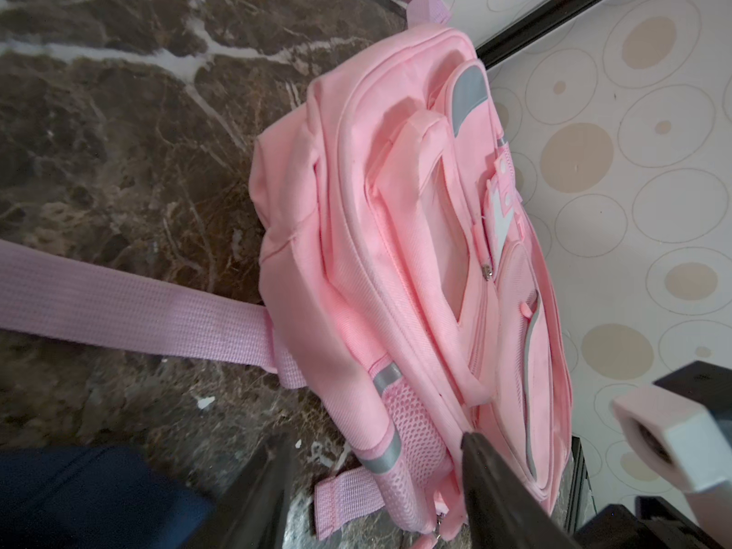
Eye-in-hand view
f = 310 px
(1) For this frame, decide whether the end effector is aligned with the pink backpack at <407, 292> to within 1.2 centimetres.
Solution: nope
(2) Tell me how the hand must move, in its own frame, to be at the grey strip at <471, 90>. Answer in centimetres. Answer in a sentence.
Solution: The fingertips will meet the grey strip at <471, 90> after a gripper-frame move of 7.6 centimetres to the right, 9.9 centimetres up and 21.4 centimetres forward.
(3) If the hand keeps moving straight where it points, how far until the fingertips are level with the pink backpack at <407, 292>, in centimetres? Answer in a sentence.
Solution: Only counting the approach direction, the pink backpack at <407, 292> is forward of the fingertip plane by 5.4 centimetres.
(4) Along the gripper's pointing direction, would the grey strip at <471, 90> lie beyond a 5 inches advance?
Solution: yep
